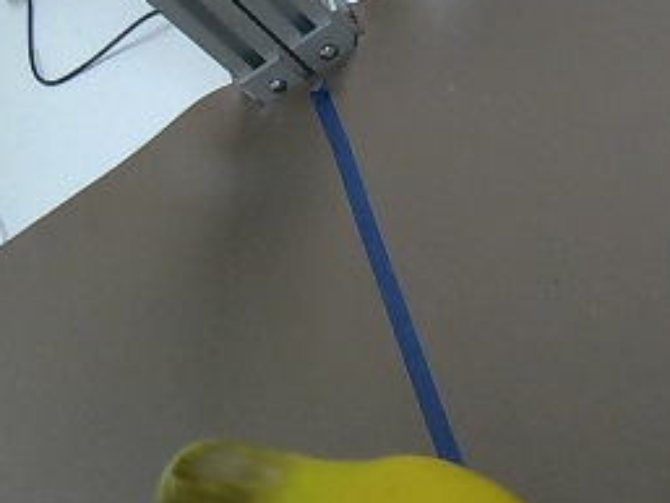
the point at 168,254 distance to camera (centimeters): 64.8
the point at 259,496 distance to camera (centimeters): 19.9
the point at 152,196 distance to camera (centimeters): 67.3
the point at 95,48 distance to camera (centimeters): 95.1
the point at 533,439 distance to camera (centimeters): 48.6
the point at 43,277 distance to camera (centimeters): 69.6
